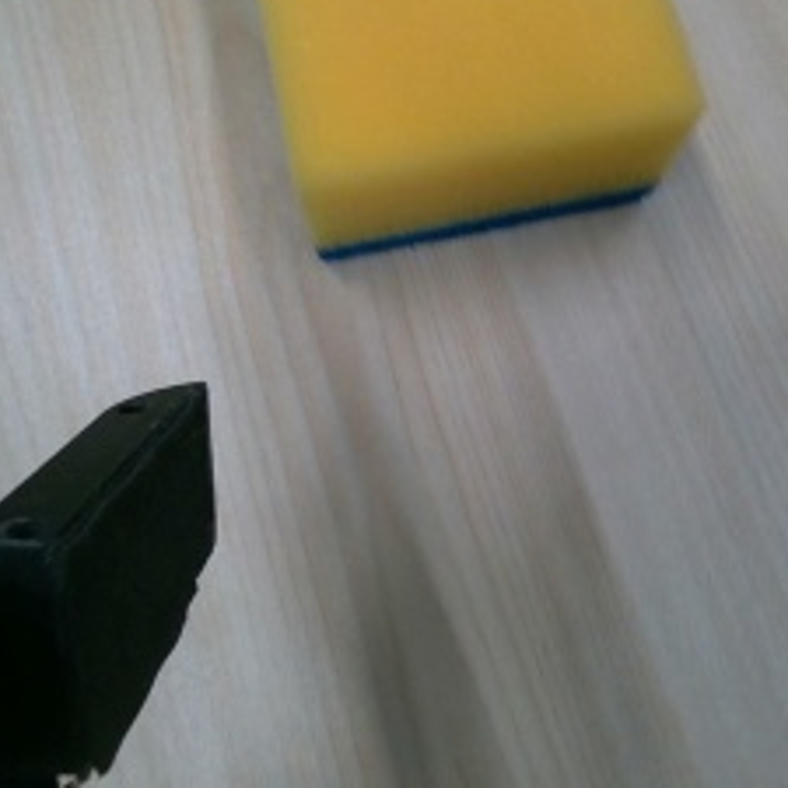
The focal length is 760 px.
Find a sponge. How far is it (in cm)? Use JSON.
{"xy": [478, 82], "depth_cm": 12.6}
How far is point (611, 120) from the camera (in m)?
0.13
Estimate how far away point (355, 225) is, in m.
0.14
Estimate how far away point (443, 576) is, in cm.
14.3
